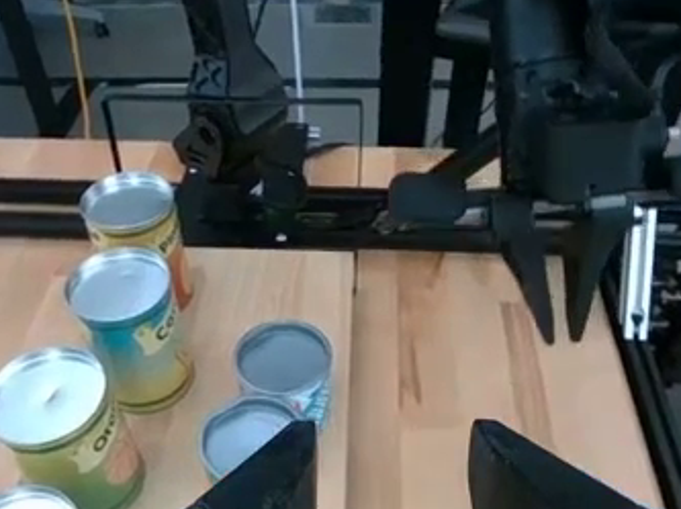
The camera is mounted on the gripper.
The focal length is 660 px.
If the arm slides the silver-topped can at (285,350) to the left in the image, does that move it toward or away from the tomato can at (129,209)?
toward

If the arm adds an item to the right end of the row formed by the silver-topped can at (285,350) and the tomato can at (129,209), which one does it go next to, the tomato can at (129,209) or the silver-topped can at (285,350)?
the silver-topped can

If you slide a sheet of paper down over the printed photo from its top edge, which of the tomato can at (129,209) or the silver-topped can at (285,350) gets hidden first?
the tomato can

